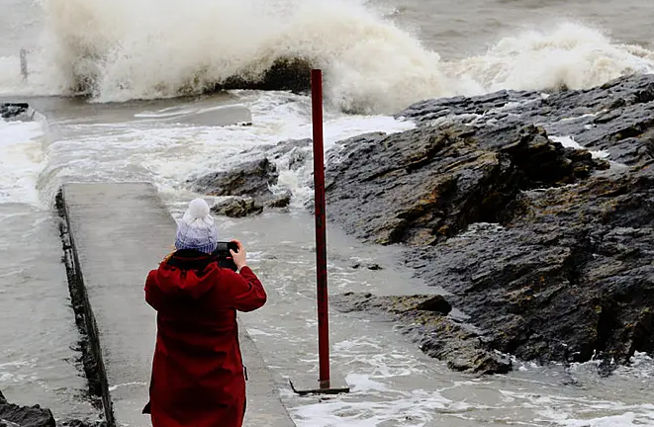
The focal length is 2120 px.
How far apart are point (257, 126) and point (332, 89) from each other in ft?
22.7

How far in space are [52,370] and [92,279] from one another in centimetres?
157

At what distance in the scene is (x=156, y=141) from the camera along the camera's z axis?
28688mm

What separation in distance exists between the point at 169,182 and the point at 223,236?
4.51 m

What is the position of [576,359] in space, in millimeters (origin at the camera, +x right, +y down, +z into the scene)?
(1617, 947, 13731)

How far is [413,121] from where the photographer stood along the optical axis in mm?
29547

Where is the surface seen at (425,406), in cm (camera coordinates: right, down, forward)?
(57, 112, 1230)

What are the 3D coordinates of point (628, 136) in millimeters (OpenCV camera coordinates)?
(3214, -817, 22551)

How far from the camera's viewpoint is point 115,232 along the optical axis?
1793cm

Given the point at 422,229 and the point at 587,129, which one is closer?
the point at 422,229

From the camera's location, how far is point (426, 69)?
3997cm

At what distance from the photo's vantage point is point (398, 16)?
2584 inches

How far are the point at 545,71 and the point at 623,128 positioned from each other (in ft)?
55.7

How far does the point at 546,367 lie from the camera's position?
1365 cm

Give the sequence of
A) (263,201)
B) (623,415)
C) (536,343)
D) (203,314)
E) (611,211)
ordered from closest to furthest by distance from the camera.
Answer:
(203,314)
(623,415)
(536,343)
(611,211)
(263,201)

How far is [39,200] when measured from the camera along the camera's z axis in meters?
23.7

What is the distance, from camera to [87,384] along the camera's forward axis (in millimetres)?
13316

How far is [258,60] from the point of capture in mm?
40801

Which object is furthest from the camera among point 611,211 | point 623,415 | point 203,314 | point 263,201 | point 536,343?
point 263,201

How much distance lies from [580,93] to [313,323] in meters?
12.9

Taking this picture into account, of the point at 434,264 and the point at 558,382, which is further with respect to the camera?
the point at 434,264

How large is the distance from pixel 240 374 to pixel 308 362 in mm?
6161
